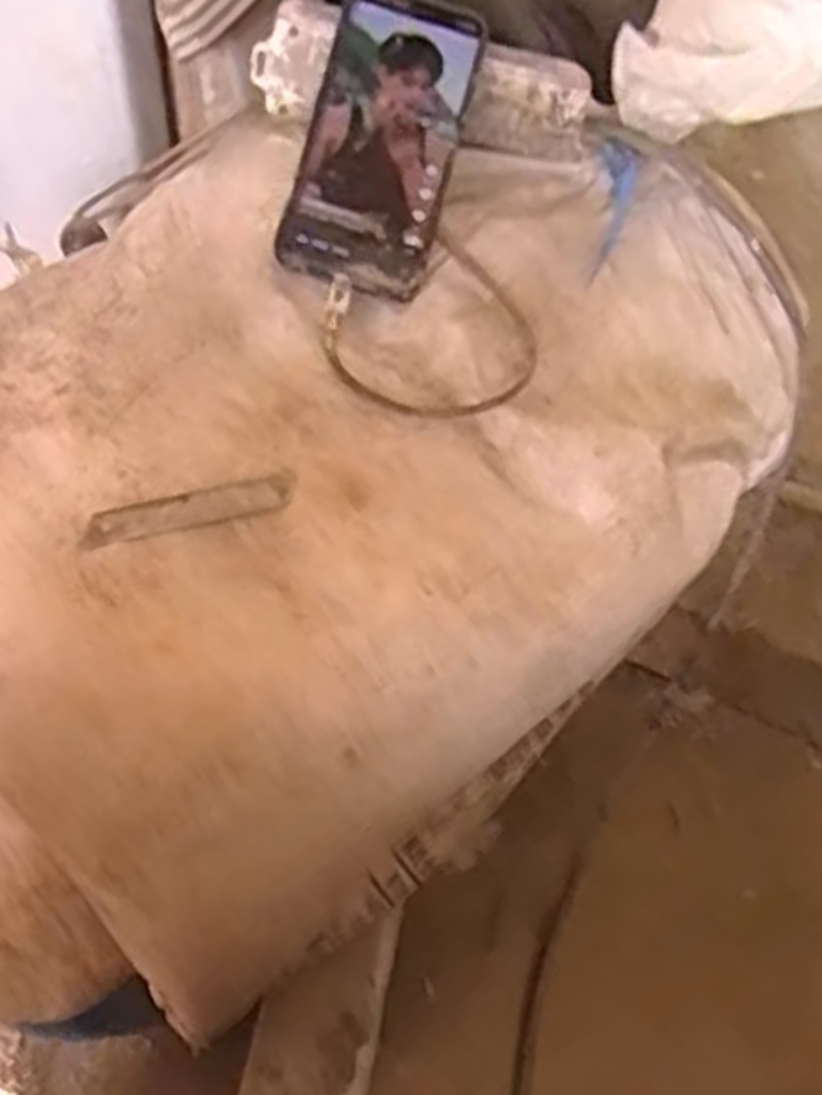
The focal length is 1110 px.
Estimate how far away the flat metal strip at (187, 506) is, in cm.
49.7
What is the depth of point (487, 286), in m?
0.537
